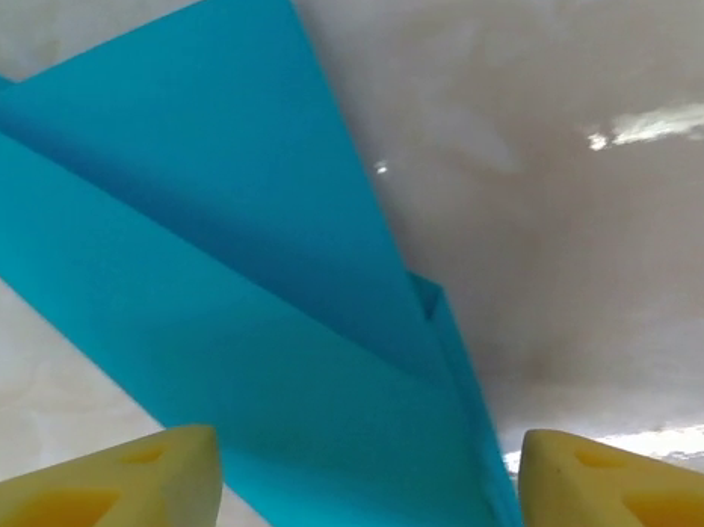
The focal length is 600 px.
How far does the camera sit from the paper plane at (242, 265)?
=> about 4.1 inches
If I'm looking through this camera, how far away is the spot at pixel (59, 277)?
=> about 4.2 inches
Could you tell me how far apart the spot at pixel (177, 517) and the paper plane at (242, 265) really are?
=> about 1.6 inches
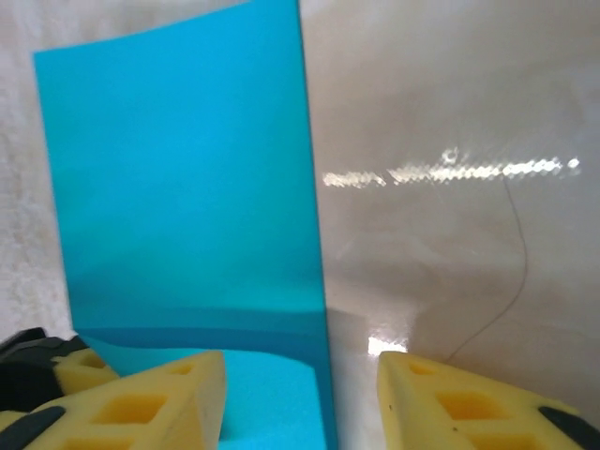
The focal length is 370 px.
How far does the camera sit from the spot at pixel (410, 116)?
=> about 3.2 inches
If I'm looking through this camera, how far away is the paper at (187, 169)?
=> about 5.0 inches
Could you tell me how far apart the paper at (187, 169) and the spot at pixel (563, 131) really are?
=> about 4.2 inches
